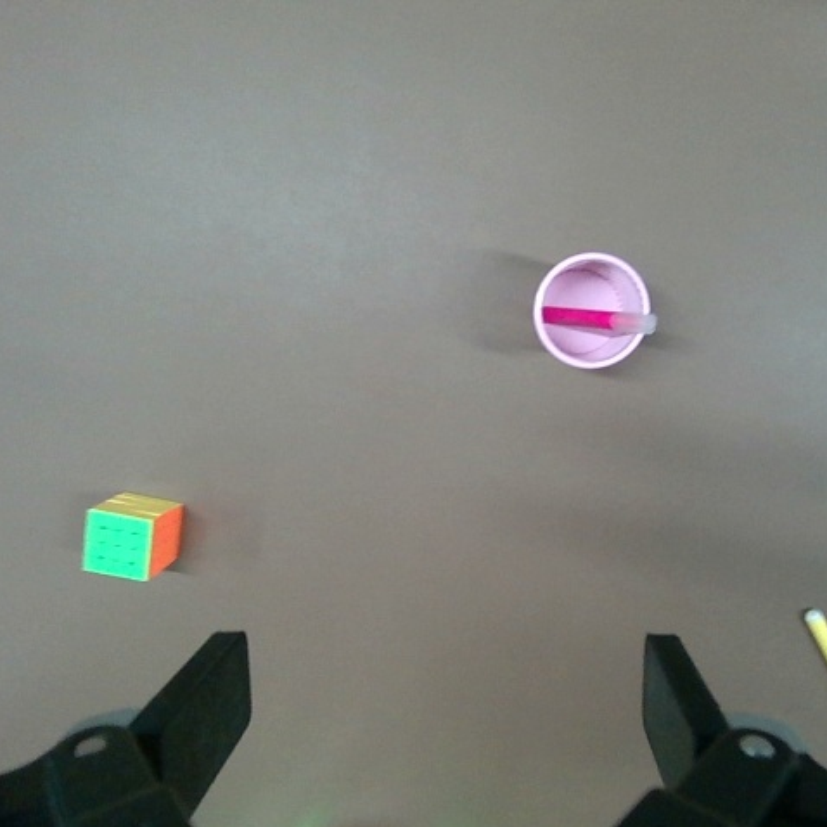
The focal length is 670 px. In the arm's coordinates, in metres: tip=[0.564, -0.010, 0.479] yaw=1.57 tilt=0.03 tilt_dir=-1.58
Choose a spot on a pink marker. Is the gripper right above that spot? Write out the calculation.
Pink marker: at (592, 320)
Spot straight below the gripper: (493, 443)
Offset right in the image ~ 0.086 m
Offset up in the image ~ 0.110 m
Image right, in the arm's axes = (cos(yaw), sin(yaw)) = (cos(1.57), sin(1.57)) = (0.001, 1.000)
Image up, in the arm's axes = (-sin(yaw), cos(yaw)) = (-1.000, 0.001)
Move = offset right * image right + offset up * image up = 0.086 * (0.001, 1.000) + 0.110 * (-1.000, 0.001) = (-0.110, 0.086) m
New position = tip + move = (0.564, -0.010) + (-0.110, 0.086) = (0.454, 0.076) m
Distance to move = sqrt((-0.110)**2 + 0.086**2) = 0.140 m
Lined up (within 0.02 m)? 0.140 >= 0.02, so no
